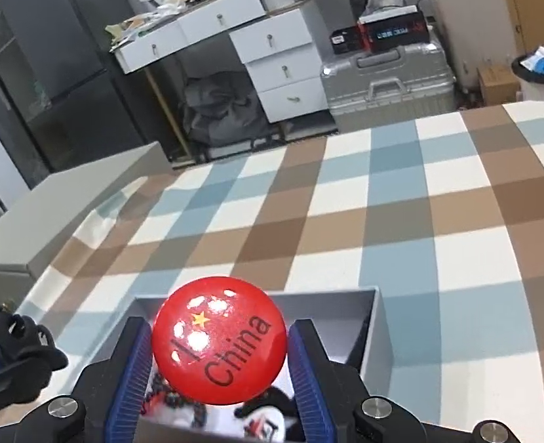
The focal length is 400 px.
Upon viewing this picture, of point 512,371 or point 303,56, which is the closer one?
point 512,371

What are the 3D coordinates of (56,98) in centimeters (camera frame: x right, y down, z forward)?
(-121.4, -71.4, 200.1)

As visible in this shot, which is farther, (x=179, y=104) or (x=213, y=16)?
(x=179, y=104)

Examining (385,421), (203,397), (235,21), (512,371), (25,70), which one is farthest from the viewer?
(25,70)

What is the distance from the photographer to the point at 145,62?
1789 millimetres

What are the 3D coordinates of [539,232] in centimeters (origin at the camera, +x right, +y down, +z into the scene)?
(21.6, 0.8, 27.2)

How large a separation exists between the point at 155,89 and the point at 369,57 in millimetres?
1165

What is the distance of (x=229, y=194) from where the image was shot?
1.743 feet

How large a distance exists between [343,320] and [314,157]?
0.328 m

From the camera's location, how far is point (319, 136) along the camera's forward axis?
1778 mm

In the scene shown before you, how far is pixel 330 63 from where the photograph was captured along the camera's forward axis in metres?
1.400

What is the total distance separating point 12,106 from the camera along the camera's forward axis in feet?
7.246

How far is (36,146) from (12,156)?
12.04 inches

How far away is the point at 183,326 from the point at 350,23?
2059mm

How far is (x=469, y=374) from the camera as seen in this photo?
20.9 cm

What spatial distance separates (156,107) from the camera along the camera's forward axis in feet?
6.841

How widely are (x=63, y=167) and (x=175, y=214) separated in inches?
89.09

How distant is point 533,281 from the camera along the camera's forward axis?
0.241 metres

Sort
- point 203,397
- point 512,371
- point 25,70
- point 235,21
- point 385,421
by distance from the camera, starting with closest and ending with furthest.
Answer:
point 385,421, point 203,397, point 512,371, point 235,21, point 25,70

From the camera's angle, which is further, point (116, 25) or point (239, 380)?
point (116, 25)

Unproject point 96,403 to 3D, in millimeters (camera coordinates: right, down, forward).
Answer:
(-37, 39, 75)

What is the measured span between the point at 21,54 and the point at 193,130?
122.0 centimetres

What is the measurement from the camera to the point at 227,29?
1.599 meters
